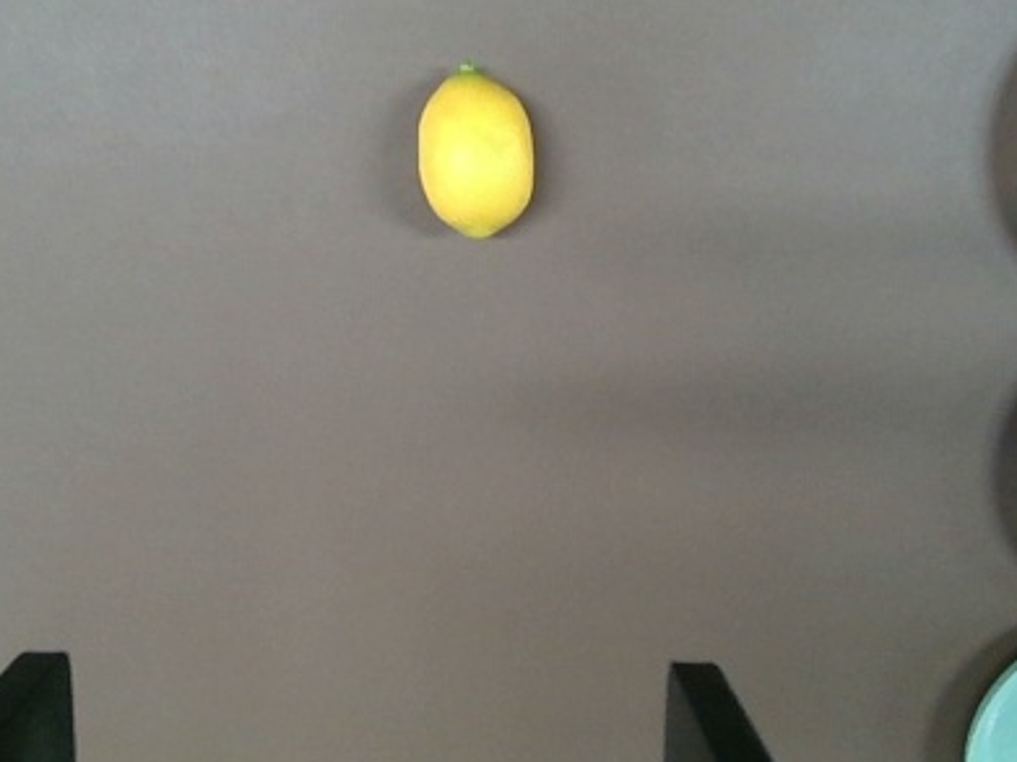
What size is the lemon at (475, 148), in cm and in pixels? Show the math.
Real span ≈ 9.3 cm
Edge pixels: (475, 66), (475, 237)
Apparent span = 237 − 66 = 171 px
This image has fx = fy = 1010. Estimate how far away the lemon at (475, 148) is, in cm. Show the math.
Depth = focal length × real span / apparent span = 1010 × 9.3 / 171 = 54.9 cm
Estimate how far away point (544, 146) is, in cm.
58.4
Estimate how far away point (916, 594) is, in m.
0.64
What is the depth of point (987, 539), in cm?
63.3
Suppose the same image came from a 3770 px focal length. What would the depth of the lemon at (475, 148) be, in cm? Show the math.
Depth = focal length × real span / apparent span = 3770 × 9.3 / 171 = 205.0 cm
